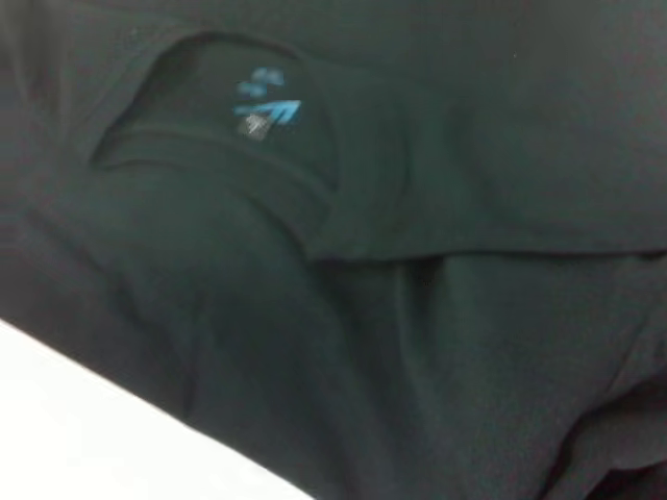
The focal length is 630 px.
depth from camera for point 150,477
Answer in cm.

27.5

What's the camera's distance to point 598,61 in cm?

28.2

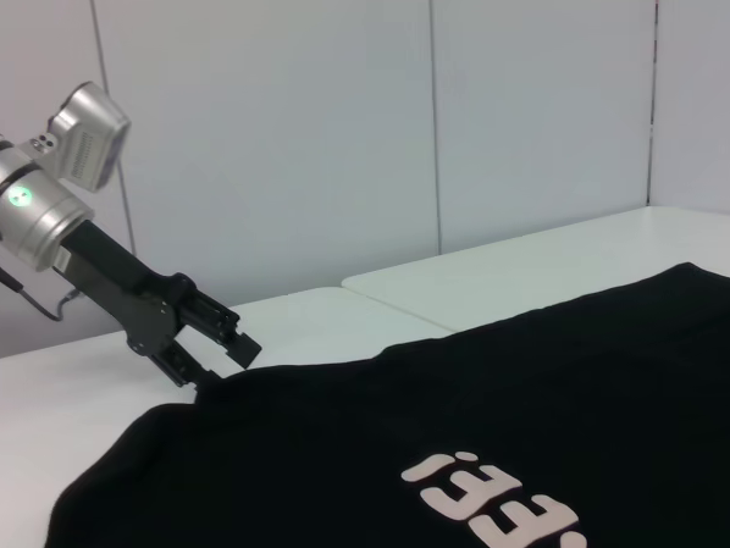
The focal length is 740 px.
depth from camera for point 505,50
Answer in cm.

95.9

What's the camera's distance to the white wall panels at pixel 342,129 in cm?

87.6

